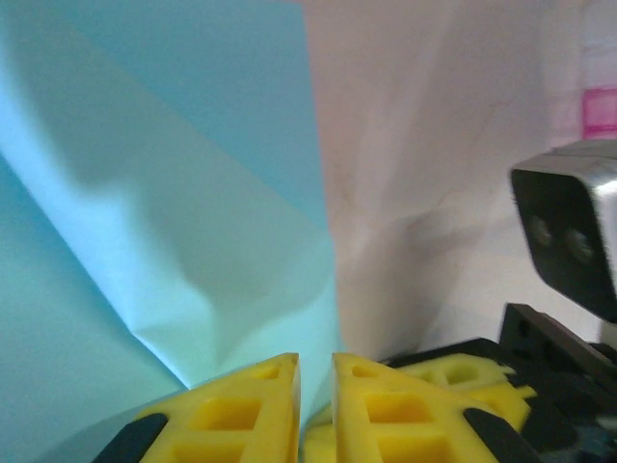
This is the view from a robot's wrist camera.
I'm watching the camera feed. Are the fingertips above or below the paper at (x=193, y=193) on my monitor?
In the photo, the fingertips are below the paper at (x=193, y=193).
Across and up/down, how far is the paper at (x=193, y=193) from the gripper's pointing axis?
Move the gripper 27 millimetres left and 43 millimetres up.
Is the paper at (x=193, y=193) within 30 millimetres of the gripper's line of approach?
no
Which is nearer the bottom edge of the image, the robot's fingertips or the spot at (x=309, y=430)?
The spot at (x=309, y=430) is closer to the bottom edge than the robot's fingertips.
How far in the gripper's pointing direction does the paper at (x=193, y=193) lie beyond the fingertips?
10 millimetres or so.
